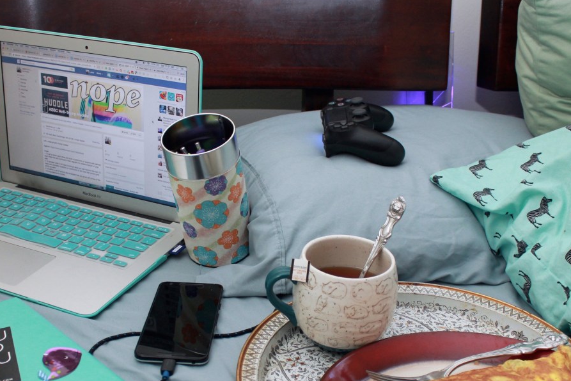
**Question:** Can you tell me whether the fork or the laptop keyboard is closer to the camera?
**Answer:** the fork

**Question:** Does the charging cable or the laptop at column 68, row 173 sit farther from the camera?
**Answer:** the laptop

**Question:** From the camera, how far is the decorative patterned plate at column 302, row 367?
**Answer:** ~825 millimeters

